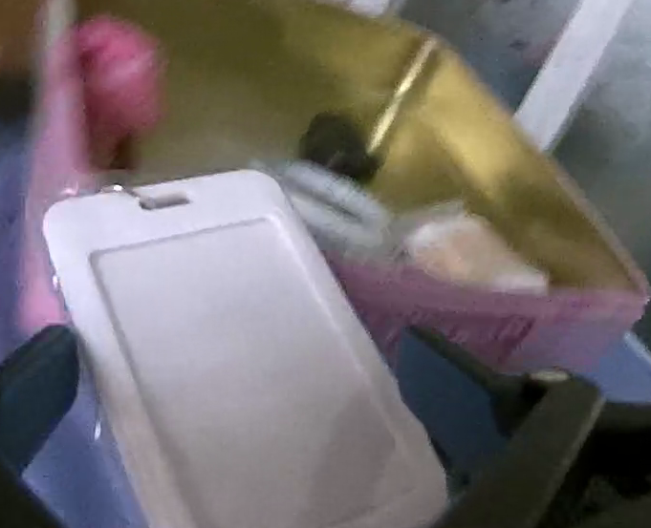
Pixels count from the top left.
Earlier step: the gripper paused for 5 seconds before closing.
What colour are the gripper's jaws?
Black or very dark grey
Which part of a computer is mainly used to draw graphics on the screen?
The graphics card (GPU)
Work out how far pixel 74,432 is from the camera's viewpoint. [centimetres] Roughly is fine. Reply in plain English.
The camera sees pixel 74,432 at a depth of 22 centimetres.
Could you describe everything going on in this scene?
A white badge holder with a slot at the top sits between the dark jaws of a gripper. Behind it is an open container, pink outside and shiny gold inside, holding a few small items, including something dark and some that look wrapped in clear plastic. The surface below looks blue, and the picture is rather blurry.
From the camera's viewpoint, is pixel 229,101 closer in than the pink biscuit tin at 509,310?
nope
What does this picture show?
It shows a gripper at a flat, rectangular card holder, in front of an open tin with a few small things inside.
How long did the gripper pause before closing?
5 seconds
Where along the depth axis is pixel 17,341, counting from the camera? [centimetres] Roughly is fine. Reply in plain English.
From the lens, pixel 17,341 is about 24 centimetres away.
